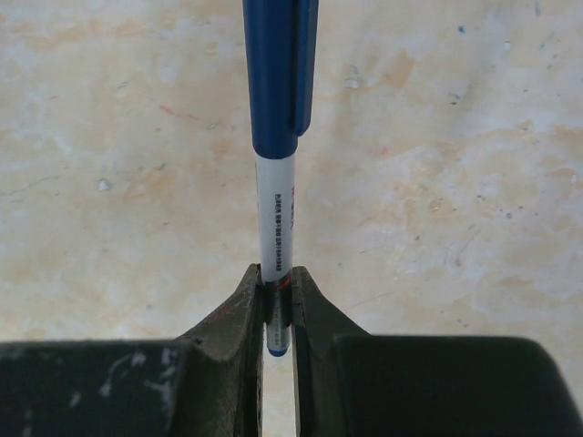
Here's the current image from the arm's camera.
1. What's the z-distance of point (461, 143) from the camera in centimeters?
Approximately 20.4 centimetres.
2. From where the camera sits, does point (23, 202) lie nearer than point (263, 98)? Answer yes or no.
No.
3. What's the depth of point (538, 289) in this frame in centimeters?
Approximately 22.0 centimetres.
